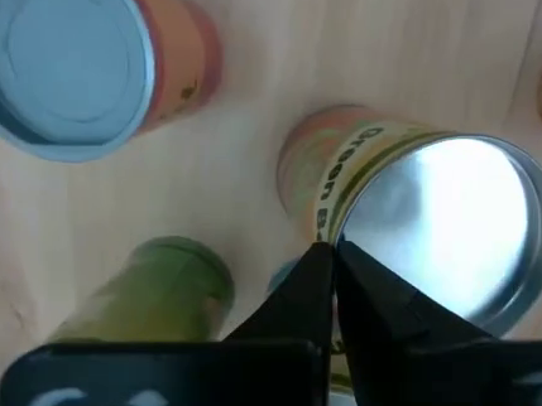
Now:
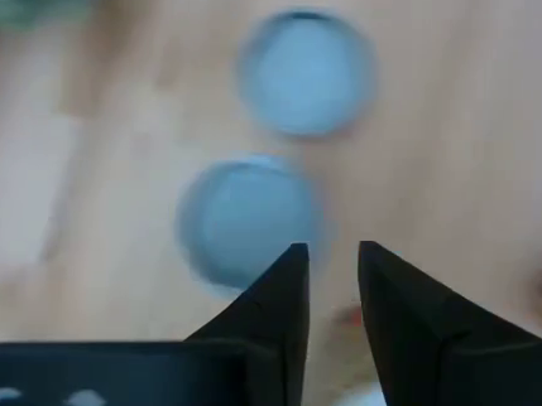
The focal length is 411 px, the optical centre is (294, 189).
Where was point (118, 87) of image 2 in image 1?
out of view
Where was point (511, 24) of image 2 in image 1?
out of view
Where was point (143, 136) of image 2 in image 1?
out of view
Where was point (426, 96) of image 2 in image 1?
out of view
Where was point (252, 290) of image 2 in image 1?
on the gripper
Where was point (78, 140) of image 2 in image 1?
out of view
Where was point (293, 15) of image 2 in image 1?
out of view
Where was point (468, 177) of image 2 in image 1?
out of view
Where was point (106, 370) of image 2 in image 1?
on the gripper
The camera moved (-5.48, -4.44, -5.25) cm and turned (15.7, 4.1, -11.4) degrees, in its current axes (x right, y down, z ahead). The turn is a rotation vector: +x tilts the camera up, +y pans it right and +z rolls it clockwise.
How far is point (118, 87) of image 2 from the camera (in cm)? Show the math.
Match in image 1: out of view, so can't triangulate
Depth by eye ≈ 31.0 cm
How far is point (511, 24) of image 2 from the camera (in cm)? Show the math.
Match in image 1: out of view, so can't triangulate
Depth by eye ≈ 27.7 cm
